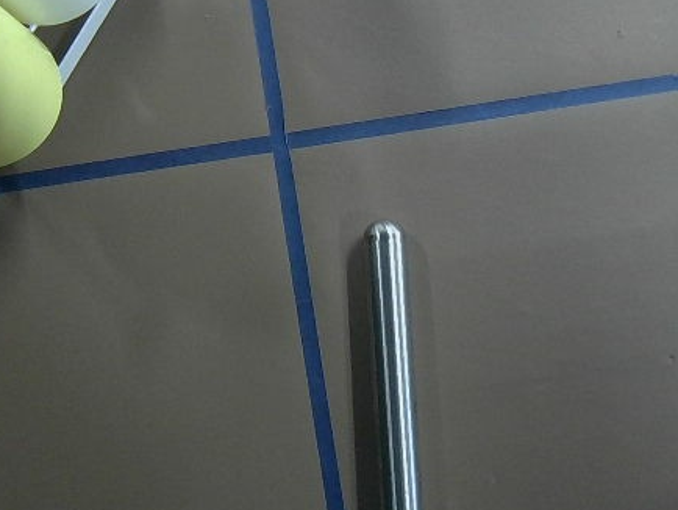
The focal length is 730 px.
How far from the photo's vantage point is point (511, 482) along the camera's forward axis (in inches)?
16.51

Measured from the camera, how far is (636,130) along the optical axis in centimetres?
41.1

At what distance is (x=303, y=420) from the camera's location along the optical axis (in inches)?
16.75

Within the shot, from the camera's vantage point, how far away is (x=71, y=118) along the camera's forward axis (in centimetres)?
42.8

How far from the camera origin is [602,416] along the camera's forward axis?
0.415m

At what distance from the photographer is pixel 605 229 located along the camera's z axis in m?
0.413

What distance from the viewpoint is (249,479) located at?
42.8cm

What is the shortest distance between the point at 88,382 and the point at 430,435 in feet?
0.657

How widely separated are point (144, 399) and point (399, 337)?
0.152 m

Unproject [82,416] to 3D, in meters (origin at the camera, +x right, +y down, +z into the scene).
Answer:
(-0.148, 0.093, 0.431)

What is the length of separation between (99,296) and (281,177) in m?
0.126

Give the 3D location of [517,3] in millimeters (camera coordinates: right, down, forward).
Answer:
(104, -146, 413)

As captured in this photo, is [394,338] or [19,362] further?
[19,362]

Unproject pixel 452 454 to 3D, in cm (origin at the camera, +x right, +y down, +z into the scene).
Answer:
(6.6, 11.6, 42.1)

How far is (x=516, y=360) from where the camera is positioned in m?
0.418

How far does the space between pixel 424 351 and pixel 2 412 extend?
246 mm

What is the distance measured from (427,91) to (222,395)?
212 millimetres

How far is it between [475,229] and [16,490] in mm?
306

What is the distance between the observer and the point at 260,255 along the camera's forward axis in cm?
42.4
